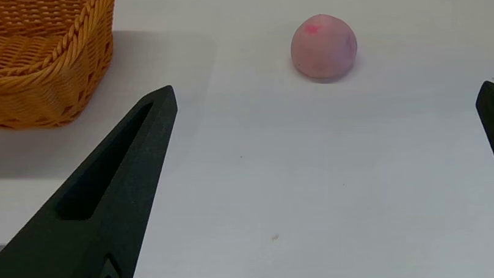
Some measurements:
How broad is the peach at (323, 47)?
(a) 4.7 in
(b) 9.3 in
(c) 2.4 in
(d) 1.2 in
(c)

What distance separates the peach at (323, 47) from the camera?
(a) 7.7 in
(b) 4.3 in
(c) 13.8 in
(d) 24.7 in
(c)

